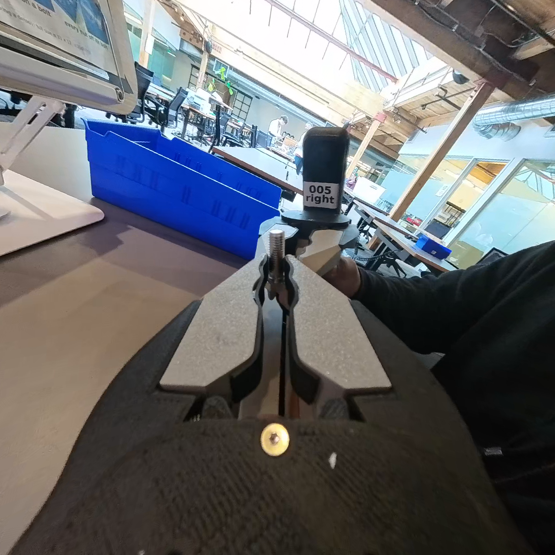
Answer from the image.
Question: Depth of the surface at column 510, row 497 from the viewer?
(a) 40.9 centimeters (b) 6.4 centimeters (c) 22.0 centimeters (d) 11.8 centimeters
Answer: (c)

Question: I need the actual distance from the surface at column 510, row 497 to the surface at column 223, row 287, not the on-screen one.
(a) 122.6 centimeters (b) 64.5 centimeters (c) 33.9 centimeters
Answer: (c)

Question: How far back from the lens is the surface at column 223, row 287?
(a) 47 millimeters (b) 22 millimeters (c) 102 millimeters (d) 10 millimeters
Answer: (c)

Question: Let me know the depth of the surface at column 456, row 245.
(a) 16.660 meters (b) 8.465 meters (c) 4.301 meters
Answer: (c)

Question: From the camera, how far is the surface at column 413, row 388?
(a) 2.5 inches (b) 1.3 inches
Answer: (a)

